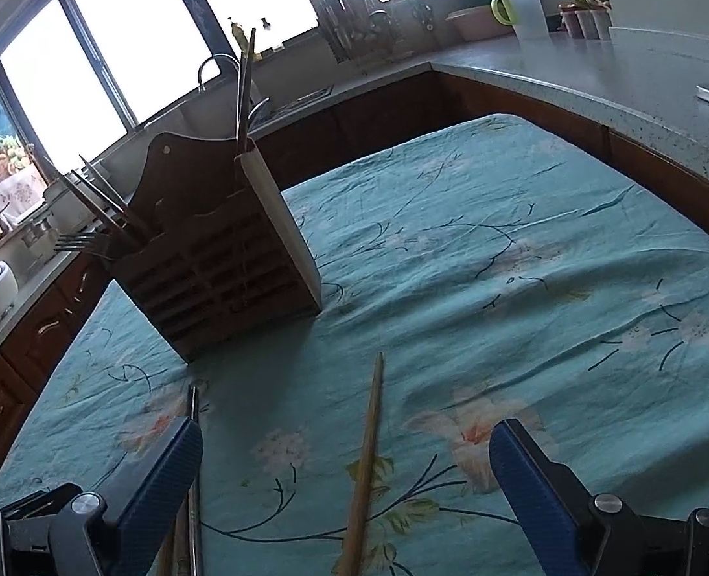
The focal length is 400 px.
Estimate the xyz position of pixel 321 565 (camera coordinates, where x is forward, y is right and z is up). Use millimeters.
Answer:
(153, -15, -128)

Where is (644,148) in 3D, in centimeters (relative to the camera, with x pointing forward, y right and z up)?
(29.2, 27.9, 13.9)

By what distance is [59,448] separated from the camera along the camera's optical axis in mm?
311

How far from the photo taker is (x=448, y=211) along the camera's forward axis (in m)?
0.367

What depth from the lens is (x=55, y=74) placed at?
1.594 m

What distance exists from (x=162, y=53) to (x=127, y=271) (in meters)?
2.012

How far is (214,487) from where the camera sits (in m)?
0.213

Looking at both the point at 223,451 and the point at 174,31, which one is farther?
the point at 174,31

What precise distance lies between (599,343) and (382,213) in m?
0.282

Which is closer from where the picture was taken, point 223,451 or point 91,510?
point 91,510

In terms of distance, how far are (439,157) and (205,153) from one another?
1.009 feet

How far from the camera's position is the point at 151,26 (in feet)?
5.126

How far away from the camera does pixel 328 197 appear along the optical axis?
0.525 m

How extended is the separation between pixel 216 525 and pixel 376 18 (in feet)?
5.390

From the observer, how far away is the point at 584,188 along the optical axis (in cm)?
30.9

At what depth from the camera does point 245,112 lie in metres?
0.284

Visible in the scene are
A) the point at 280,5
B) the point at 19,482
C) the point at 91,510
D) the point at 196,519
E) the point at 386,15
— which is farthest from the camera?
the point at 280,5

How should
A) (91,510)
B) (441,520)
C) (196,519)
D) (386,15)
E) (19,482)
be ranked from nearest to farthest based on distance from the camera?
(91,510), (441,520), (196,519), (19,482), (386,15)

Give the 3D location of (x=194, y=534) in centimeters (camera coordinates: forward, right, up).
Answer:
(18.4, -9.1, -14.1)

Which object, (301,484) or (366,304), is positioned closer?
(301,484)

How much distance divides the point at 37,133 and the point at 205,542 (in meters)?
2.710

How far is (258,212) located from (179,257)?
7.3 centimetres

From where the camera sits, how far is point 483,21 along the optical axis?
4.034 ft
